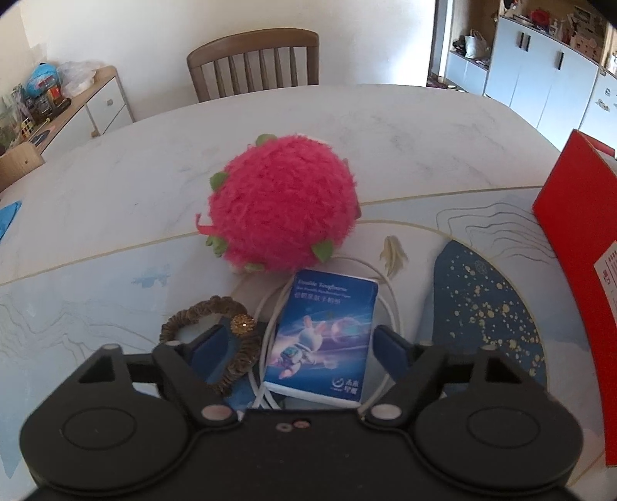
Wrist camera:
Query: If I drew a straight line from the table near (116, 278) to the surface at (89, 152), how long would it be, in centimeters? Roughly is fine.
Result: 32 cm
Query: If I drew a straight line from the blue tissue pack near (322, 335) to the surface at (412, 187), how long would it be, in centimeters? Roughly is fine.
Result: 18 cm
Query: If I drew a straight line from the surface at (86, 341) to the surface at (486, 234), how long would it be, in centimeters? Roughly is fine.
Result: 35 cm
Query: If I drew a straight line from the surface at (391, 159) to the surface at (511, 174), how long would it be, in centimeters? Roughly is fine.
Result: 16 cm
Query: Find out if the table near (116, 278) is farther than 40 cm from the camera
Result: no
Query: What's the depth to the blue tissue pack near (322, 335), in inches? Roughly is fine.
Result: 6 in
